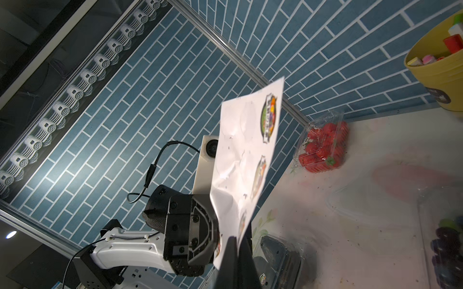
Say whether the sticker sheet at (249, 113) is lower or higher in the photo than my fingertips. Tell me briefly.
The sticker sheet at (249, 113) is higher in the photo.
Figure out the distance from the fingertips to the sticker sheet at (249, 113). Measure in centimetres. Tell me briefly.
The straight-line distance between the gripper tips and the sticker sheet at (249, 113) is 7.2cm.
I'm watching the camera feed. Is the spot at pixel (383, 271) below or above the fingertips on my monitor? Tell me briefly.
In the picture, the spot at pixel (383, 271) is below the fingertips.
